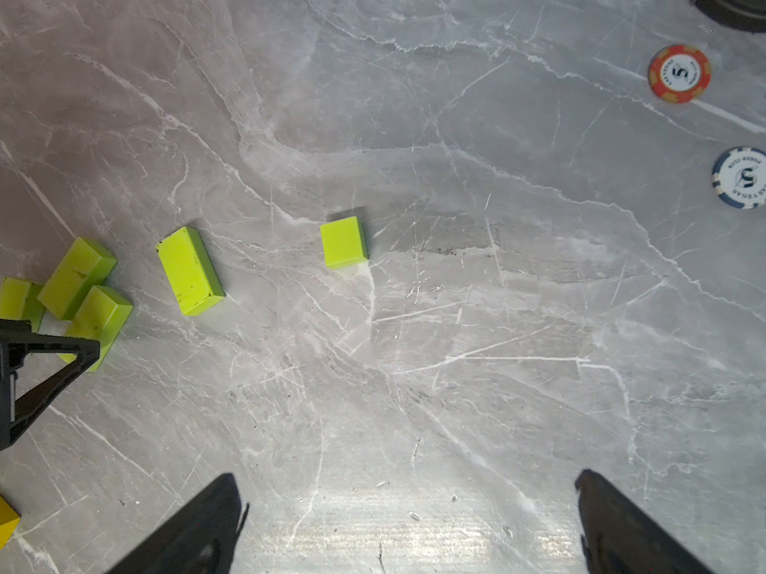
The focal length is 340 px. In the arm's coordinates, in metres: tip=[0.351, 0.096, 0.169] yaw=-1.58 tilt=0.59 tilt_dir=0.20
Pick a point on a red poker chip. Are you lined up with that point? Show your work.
Red poker chip: pixel (680, 72)
Going straight down, the gripper lands at: (440, 399)
Gap right in the image ≈ 0.176 m
Gap up in the image ≈ 0.223 m
Image right, in the arm's axes = (cos(yaw), sin(yaw)) = (cos(-1.58), sin(-1.58)) = (-0.009, -1.000)
Image up, in the arm's axes = (-sin(yaw), cos(yaw)) = (1.000, -0.009)
Move = gap right × image right + gap up × image up = 0.176 × (-0.009, -1.000) + 0.223 × (1.000, -0.009) = (0.221, -0.178) m
Goal = tip + move = (0.351, 0.096) + (0.221, -0.178) = (0.572, -0.082) m
Length of the move = √(0.221² + (-0.178)²) = 0.284 m
Lined up (within 0.02 m)? 0.284 ≥ 0.02, so no
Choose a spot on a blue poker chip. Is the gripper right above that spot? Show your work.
Blue poker chip: pixel (746, 176)
Going straight down, the gripper lands at: (440, 399)
Gap right in the image ≈ 0.212 m
Gap up in the image ≈ 0.147 m
Image right, in the arm's axes = (cos(yaw), sin(yaw)) = (cos(-1.58), sin(-1.58)) = (-0.009, -1.000)
Image up, in the arm's axes = (-sin(yaw), cos(yaw)) = (1.000, -0.009)
Move = gap right × image right + gap up × image up = 0.212 × (-0.009, -1.000) + 0.147 × (1.000, -0.009) = (0.145, -0.213) m
Goal = tip + move = (0.351, 0.096) + (0.145, -0.213) = (0.496, -0.117) m
Length of the move = √(0.145² + (-0.213)²) = 0.258 m
Lined up (within 0.02 m)? 0.258 ≥ 0.02, so no
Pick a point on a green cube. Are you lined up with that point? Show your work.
Green cube: pixel (344, 242)
Going straight down, the gripper lands at: (440, 399)
Gap right in the image ≈ -0.070 m
Gap up in the image ≈ 0.106 m
Image right, in the arm's axes = (cos(yaw), sin(yaw)) = (cos(-1.58), sin(-1.58)) = (-0.009, -1.000)
Image up, in the arm's axes = (-sin(yaw), cos(yaw)) = (1.000, -0.009)
Move = gap right × image right + gap up × image up = -0.070 × (-0.009, -1.000) + 0.106 × (1.000, -0.009) = (0.107, 0.069) m
Goal = tip + move = (0.351, 0.096) + (0.107, 0.069) = (0.458, 0.165) m
Length of the move = √(0.107² + 0.069²) = 0.127 m
Lined up (within 0.02 m)? 0.127 ≥ 0.02, so no
